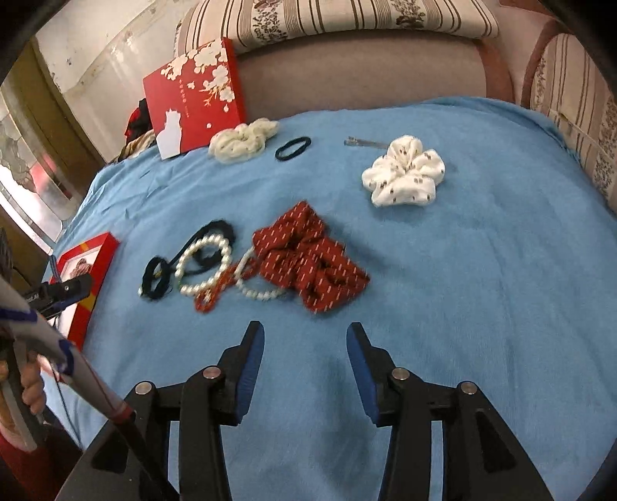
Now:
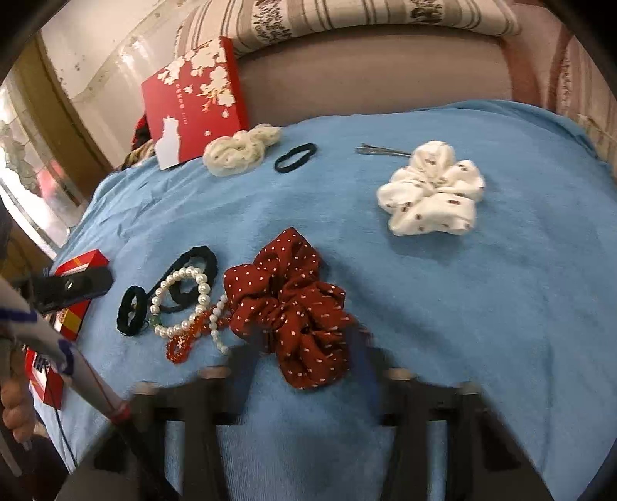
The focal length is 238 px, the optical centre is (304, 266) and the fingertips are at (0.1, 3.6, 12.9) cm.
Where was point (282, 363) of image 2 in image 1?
[301, 292]
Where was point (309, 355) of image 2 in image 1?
[322, 286]
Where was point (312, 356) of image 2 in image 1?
[324, 287]
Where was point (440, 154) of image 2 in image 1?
[410, 146]
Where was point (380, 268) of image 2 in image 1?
[365, 229]
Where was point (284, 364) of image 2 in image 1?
[303, 293]
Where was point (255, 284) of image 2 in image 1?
[279, 240]
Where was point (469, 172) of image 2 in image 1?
[433, 159]
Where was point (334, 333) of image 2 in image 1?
[340, 270]
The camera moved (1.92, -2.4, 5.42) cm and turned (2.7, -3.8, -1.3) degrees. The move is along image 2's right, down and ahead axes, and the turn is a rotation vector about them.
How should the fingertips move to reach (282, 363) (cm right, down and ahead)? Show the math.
Match in image 1: (301, 292)
Lens distortion: too large to triangulate
Estimated depth ≈ 12.2 cm
Right of the camera ≈ -1.2 cm
Down from the camera ≈ 5.3 cm
Offset = (right, down, depth) − fingertips = (-1.2, 5.3, 12.2) − (0.1, 3.6, 12.9) = (-1.3, 1.7, -0.7) cm
Between the fingers? maybe
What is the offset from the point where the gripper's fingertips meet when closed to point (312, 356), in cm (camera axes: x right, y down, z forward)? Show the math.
Match in image 1: (324, 287)
Lens distortion: too large to triangulate
Estimated depth ≈ 11.5 cm
Right of the camera ≈ 0.4 cm
Down from the camera ≈ 4.6 cm
Offset = (right, down, depth) − fingertips = (0.4, 4.6, 11.5) − (0.1, 3.6, 12.9) = (0.3, 1.0, -1.4) cm
Between the fingers? yes
